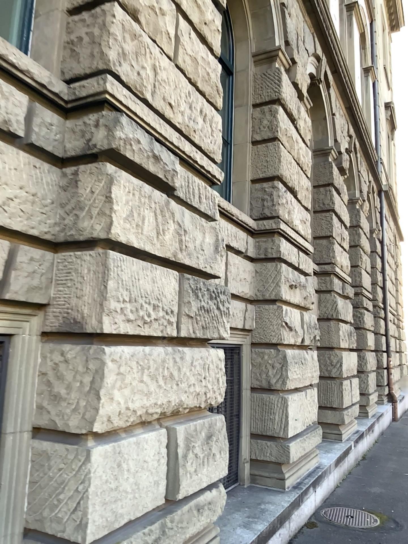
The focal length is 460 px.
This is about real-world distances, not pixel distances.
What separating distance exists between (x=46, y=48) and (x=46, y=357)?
188 centimetres

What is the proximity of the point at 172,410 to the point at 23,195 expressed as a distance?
1.60 meters

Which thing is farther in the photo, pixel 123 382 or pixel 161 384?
pixel 161 384

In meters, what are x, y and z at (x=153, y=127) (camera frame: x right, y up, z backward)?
(-0.33, 0.92, -3.03)

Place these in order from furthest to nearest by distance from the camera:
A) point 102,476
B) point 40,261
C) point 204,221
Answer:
1. point 204,221
2. point 40,261
3. point 102,476

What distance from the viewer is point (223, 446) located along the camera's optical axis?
11.4ft

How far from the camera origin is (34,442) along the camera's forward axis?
2.37 meters

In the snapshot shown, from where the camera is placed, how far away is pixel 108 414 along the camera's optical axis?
7.71 feet

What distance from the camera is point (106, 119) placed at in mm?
2580

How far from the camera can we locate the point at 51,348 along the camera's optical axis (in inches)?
96.3

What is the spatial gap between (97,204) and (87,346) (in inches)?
30.5

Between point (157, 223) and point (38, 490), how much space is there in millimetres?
1637

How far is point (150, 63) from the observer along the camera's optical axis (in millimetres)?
3094

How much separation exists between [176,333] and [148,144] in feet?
4.07

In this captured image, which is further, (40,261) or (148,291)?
(148,291)

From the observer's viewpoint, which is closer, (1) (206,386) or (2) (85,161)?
(2) (85,161)

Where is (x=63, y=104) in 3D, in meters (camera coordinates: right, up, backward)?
(-0.82, 0.96, -2.69)

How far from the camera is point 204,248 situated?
142 inches

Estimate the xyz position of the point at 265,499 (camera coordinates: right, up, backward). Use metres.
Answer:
(0.62, -2.33, -4.55)

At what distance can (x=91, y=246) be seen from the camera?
257 cm

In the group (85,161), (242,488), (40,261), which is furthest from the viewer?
(242,488)

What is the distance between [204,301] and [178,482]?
1225 mm

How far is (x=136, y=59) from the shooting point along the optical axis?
9.66 feet
